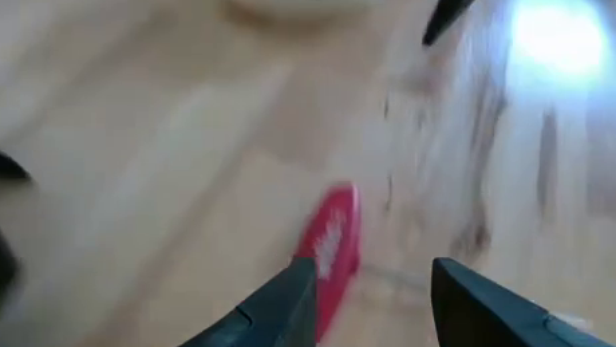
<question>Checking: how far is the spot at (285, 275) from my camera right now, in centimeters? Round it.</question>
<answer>approximately 9 centimeters</answer>
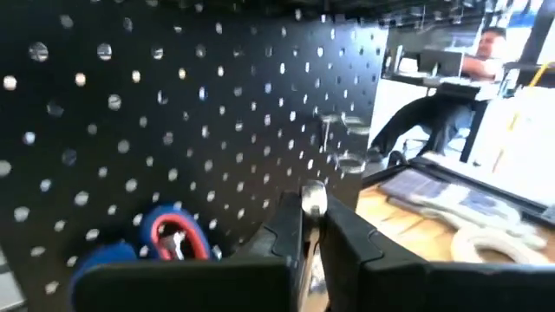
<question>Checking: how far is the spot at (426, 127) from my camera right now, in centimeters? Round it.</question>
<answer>approximately 243 centimeters</answer>
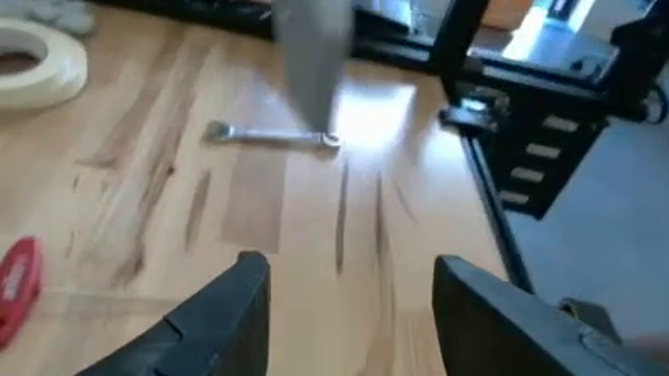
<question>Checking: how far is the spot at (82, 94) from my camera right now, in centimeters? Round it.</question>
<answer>approximately 49 centimeters</answer>
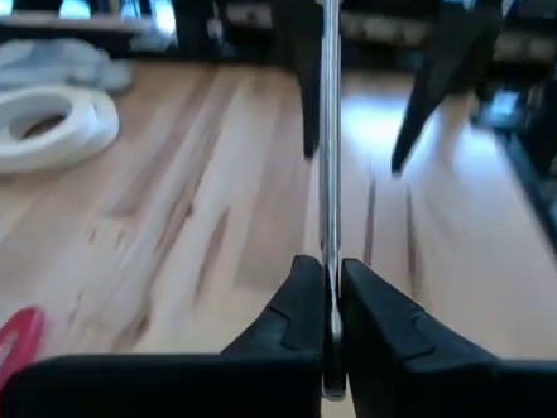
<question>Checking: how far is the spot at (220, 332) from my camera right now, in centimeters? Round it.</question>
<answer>approximately 25 centimeters</answer>
